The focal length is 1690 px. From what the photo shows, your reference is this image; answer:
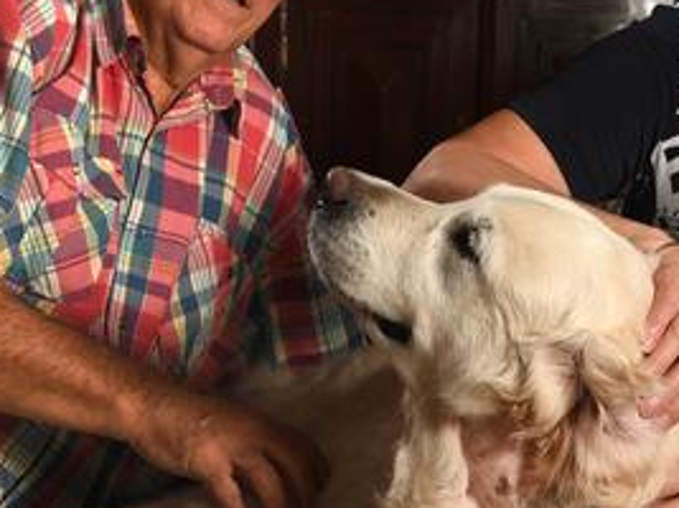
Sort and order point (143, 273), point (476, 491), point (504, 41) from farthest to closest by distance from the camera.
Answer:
1. point (504, 41)
2. point (143, 273)
3. point (476, 491)

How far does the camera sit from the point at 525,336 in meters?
1.41

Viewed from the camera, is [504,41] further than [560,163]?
Yes

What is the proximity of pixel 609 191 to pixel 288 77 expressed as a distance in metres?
1.80

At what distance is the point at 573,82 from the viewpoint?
5.93 feet

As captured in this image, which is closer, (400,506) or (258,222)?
(400,506)

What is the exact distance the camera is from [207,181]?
5.83 feet

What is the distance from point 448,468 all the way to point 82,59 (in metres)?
0.55

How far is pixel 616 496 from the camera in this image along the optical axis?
54.5 inches

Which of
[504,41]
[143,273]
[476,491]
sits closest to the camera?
[476,491]

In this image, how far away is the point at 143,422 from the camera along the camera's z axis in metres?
1.46

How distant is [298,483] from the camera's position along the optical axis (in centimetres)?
150

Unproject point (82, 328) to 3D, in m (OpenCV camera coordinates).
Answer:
(-0.25, 0.07, 1.70)

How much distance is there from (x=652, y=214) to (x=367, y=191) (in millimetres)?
525

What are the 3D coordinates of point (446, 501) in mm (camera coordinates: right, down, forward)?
(90, 209, 1436)

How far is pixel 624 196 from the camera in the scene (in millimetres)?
1937

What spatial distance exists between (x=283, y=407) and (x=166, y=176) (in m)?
0.26

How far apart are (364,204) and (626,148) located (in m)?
0.45

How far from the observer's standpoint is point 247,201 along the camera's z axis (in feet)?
5.97

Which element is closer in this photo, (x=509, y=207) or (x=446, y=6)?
(x=509, y=207)

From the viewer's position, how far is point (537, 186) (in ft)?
5.56

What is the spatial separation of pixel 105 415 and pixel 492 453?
33 cm

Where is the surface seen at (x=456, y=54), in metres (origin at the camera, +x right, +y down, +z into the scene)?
(0.25, -0.42, 3.55)
